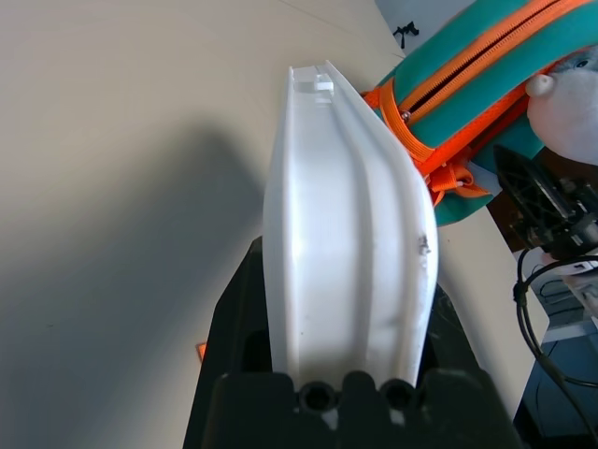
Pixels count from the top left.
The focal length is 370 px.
How far does the camera sit from the spot at <306, 267>?
The photo places the spot at <306, 267> at a depth of 2.8 inches.
What distance separates the spot at <115, 397> from the camera?
Relative to the camera, the spot at <115, 397> sits at a depth of 6.9 inches.
Distance of the spot at <396, 317> from the lens?
Looking through the camera, the spot at <396, 317> is about 2.8 inches away.
